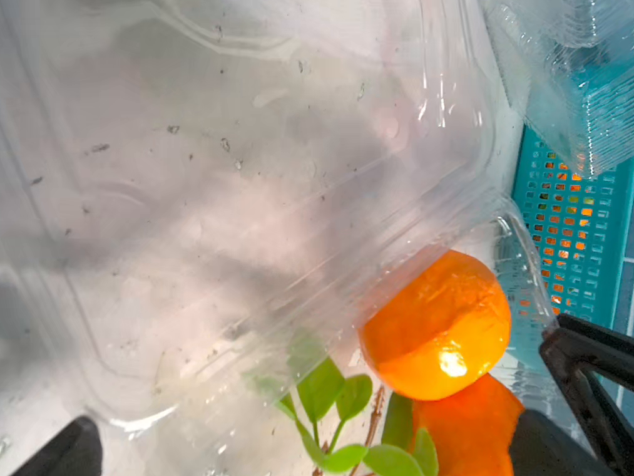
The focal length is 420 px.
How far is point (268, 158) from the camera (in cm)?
16.0
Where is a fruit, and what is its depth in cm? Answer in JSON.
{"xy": [435, 339], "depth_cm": 15.7}
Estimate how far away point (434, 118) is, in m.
0.28
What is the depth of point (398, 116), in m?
0.24
